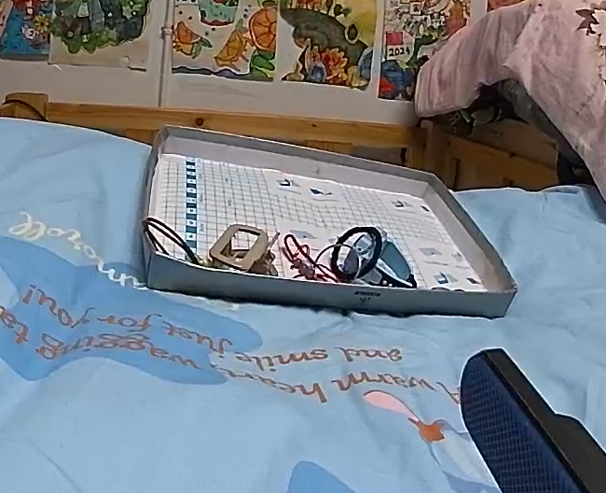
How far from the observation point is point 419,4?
1.43 metres

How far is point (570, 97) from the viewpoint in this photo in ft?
2.79

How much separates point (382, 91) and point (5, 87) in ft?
3.27

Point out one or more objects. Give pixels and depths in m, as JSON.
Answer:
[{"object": "shallow grey tray", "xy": [456, 218], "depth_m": 0.670}, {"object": "bed", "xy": [92, 474], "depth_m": 0.222}]

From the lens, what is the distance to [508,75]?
98.9cm

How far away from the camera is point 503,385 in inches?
3.88

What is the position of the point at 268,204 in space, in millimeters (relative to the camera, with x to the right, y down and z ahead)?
(-37, -44, 603)

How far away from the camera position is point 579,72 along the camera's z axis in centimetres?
83.7

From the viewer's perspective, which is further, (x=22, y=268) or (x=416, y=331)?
(x=416, y=331)

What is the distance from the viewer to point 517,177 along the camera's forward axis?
115.5 cm

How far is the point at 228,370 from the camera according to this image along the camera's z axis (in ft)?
1.15

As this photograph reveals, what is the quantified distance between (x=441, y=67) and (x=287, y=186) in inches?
33.13

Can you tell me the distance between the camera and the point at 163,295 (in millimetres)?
438

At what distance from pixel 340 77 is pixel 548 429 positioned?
4.755ft

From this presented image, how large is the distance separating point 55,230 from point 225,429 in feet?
0.81

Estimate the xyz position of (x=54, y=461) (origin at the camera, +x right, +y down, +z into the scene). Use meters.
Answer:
(-0.105, 0.097, 0.222)

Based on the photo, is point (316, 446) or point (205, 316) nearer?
point (316, 446)
